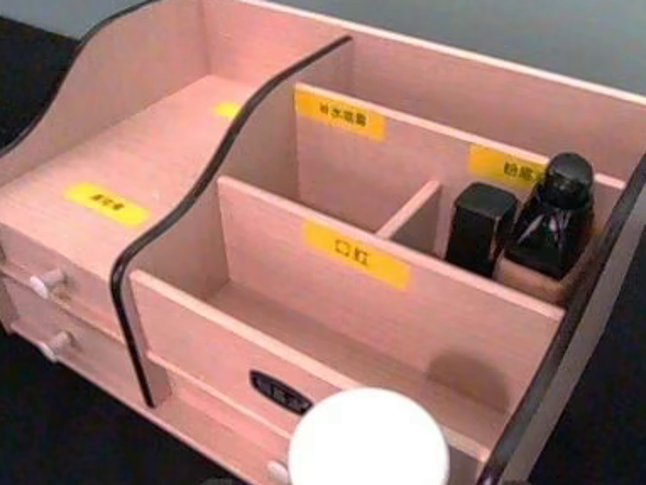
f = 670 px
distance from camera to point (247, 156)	31.2 centimeters.
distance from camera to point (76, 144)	36.5 centimeters.
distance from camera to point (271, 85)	31.3 centimeters.
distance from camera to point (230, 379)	26.7 centimeters.
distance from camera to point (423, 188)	29.8 centimeters.
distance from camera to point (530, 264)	24.3 centimeters.
